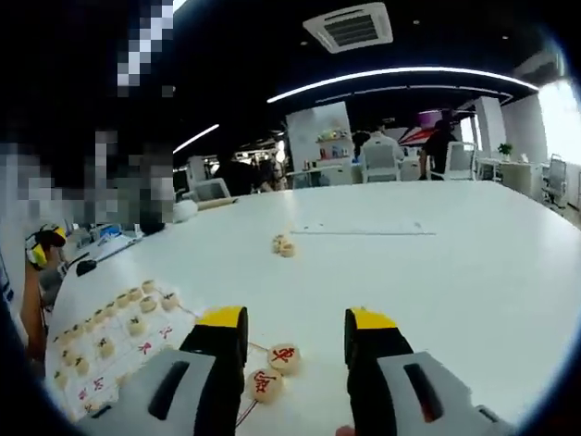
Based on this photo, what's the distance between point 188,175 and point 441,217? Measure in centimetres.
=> 575.2
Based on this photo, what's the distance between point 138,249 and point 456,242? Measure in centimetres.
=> 82.5
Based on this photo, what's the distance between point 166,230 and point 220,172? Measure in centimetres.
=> 119.4
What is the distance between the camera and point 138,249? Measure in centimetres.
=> 50.5
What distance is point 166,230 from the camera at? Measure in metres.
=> 0.703
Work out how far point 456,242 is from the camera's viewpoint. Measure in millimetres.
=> 220
